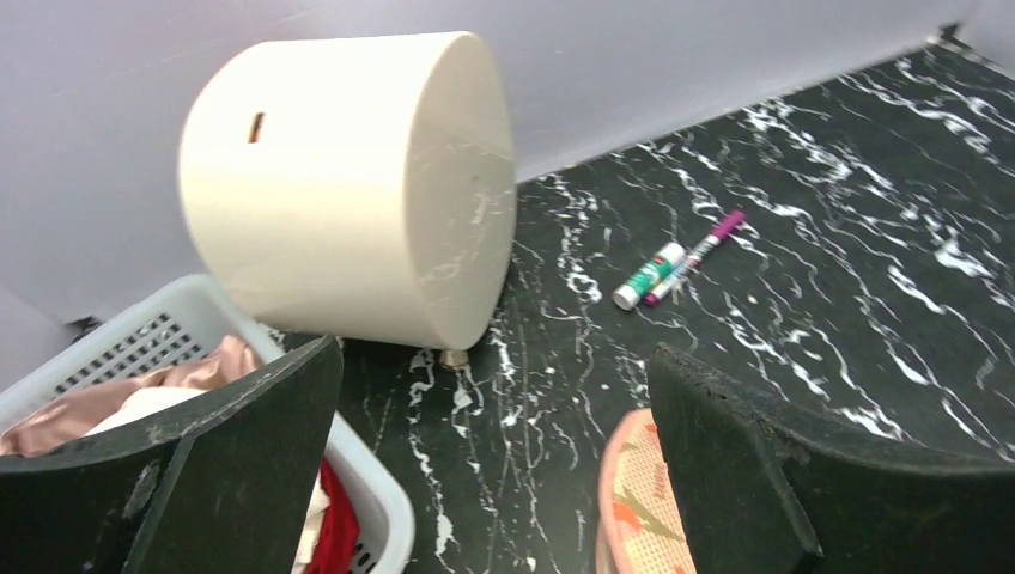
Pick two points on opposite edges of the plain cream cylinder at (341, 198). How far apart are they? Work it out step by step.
Physical size ≈ 27.3 cm
Edges: (183, 204), (515, 193)
Apparent size = sqrt((515 - 183)^2 + (204 - 193)^2) = 332 px
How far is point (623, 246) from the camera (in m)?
0.521
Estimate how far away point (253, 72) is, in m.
0.347
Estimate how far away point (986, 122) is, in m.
0.528
